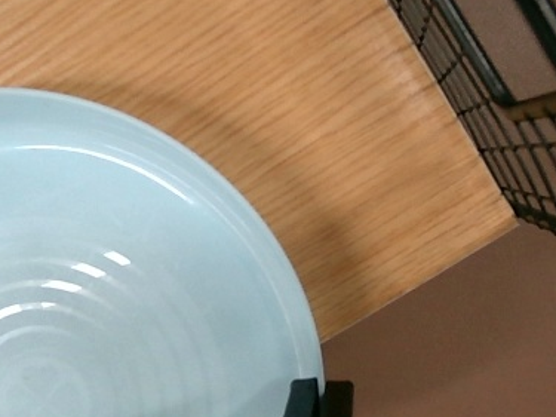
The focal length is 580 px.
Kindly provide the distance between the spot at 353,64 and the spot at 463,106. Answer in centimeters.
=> 3.4
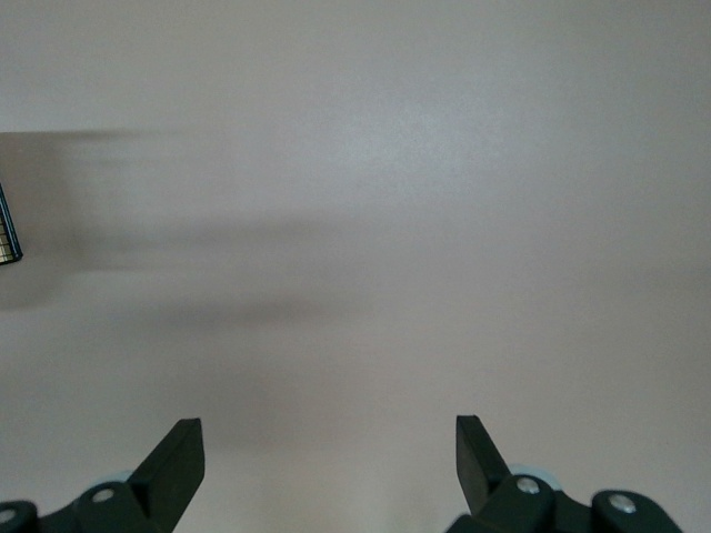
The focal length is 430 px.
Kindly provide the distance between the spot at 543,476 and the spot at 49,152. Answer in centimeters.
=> 79.8
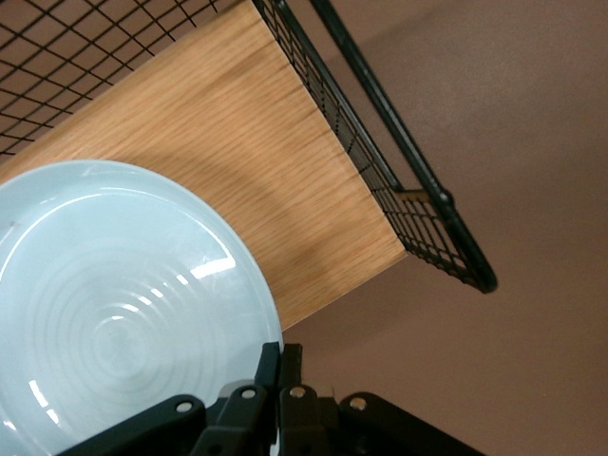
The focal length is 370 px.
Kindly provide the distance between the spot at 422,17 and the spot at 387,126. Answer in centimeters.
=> 29.3
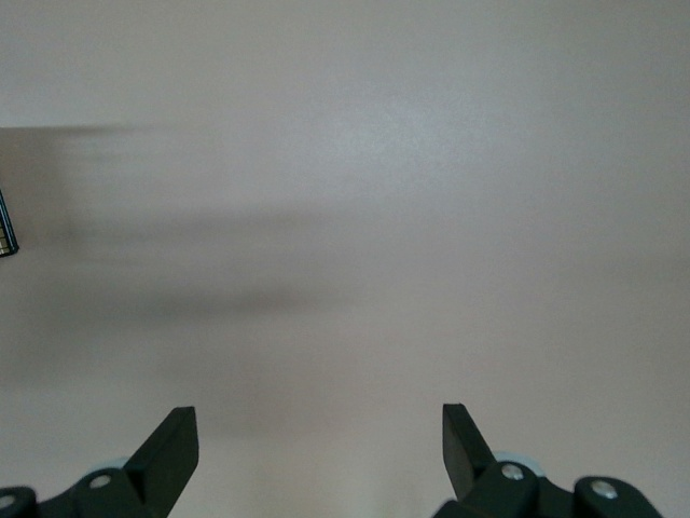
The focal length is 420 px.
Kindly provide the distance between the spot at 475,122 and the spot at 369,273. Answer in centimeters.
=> 23.7
